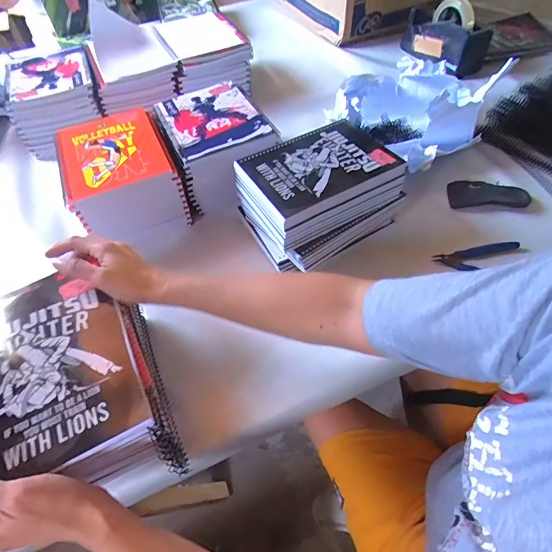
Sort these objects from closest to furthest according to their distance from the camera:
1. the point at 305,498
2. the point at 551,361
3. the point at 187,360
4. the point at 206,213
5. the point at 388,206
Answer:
the point at 551,361 → the point at 187,360 → the point at 388,206 → the point at 206,213 → the point at 305,498

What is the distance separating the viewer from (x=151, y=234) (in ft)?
1.928

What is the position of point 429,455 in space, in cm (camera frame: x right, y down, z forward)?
(21.8, 25.5, 52.8)

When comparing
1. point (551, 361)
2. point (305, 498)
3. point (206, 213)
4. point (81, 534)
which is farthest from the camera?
point (305, 498)

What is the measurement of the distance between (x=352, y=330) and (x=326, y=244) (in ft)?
0.625

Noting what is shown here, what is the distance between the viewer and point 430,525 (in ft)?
1.431

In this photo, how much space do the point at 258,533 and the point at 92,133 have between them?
102.9 centimetres

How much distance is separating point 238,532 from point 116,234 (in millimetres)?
862

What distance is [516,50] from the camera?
2.754 ft

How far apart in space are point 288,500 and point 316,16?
1325mm

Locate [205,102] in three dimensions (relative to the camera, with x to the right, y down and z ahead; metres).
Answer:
(-0.120, -0.296, 0.634)

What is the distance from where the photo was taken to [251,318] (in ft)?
1.270

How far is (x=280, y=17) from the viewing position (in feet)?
3.493

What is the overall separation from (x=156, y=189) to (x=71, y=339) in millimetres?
259

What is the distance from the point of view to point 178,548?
31.3cm

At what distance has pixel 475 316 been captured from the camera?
0.816 ft

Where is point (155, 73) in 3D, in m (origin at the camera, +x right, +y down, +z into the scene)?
(-0.237, -0.397, 0.729)

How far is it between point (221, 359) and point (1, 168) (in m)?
0.607

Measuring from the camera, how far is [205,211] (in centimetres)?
62.7

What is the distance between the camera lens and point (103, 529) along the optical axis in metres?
0.289

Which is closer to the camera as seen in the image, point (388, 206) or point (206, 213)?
point (388, 206)

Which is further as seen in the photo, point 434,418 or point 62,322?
point 434,418

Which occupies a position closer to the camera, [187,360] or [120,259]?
[120,259]
